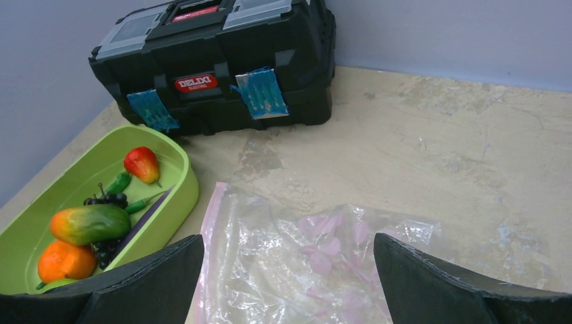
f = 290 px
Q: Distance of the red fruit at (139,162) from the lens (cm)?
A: 55.9 cm
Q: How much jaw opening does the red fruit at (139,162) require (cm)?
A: 7.0 cm
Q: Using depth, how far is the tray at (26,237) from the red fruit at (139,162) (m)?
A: 0.242 m
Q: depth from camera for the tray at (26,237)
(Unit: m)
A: 0.532 m
